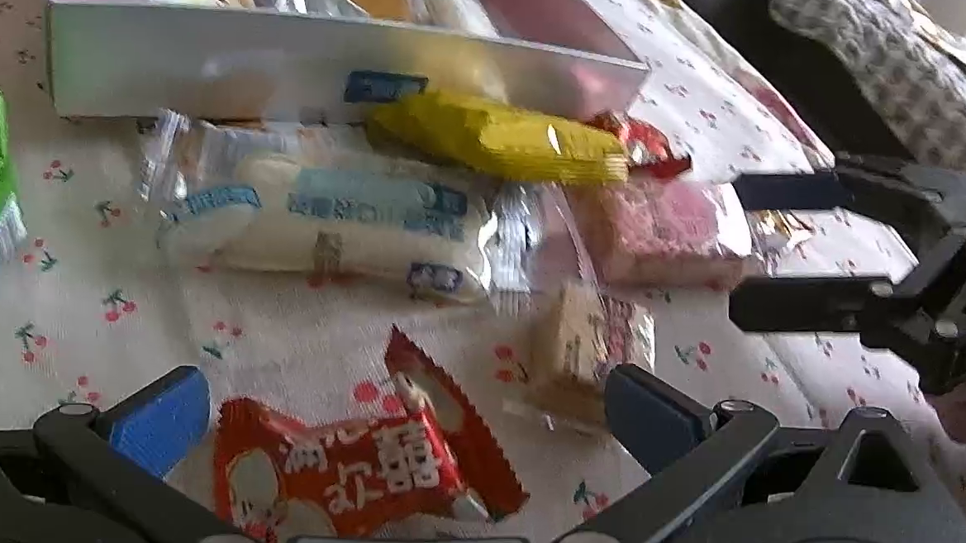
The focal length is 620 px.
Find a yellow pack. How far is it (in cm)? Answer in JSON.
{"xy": [494, 136], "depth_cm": 17.2}
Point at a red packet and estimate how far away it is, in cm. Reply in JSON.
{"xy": [362, 459], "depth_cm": 12.2}
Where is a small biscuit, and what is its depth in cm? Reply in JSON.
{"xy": [586, 342], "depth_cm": 17.2}
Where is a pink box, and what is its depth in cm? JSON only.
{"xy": [328, 62], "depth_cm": 21.6}
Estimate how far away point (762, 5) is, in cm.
62.0
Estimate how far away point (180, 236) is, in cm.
18.1
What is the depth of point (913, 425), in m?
0.197
